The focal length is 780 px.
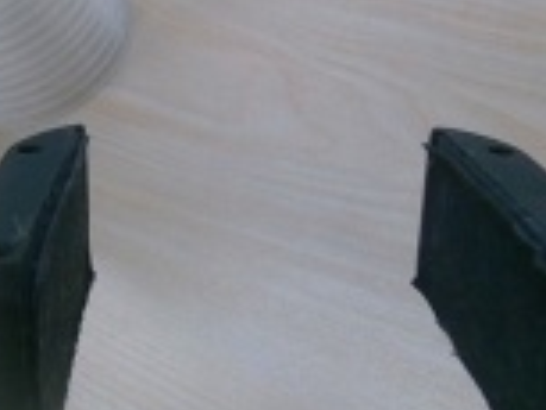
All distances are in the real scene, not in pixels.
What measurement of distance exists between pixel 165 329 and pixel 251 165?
0.171 ft

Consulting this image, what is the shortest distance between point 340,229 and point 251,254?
2.4 cm

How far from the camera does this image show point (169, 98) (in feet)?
0.790

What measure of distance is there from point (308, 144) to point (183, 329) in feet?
0.205

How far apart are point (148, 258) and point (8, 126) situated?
0.244 feet

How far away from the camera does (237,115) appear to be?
23.2 cm

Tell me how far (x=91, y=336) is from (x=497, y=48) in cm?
13.8

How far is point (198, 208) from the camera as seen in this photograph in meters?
0.218

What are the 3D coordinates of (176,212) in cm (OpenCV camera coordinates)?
(-2.8, 0.2, 21.9)

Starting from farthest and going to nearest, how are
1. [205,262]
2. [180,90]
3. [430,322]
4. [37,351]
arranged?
[180,90], [205,262], [430,322], [37,351]

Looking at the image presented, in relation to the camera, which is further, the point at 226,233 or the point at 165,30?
the point at 165,30

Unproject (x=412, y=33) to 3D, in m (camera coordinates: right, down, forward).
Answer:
(0.041, -0.051, 0.233)

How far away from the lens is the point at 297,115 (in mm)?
227

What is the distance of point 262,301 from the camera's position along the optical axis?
0.199 m

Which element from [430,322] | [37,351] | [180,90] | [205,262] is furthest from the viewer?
[180,90]

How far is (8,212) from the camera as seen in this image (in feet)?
0.262

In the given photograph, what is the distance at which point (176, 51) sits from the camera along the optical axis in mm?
251

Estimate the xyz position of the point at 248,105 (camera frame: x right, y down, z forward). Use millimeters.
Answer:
(-8, -30, 233)

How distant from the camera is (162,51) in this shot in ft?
0.827

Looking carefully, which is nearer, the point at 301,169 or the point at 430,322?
the point at 430,322

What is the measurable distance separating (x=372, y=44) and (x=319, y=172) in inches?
1.84

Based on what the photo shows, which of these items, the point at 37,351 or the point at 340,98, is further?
the point at 340,98

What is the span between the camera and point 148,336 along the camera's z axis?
0.659 feet
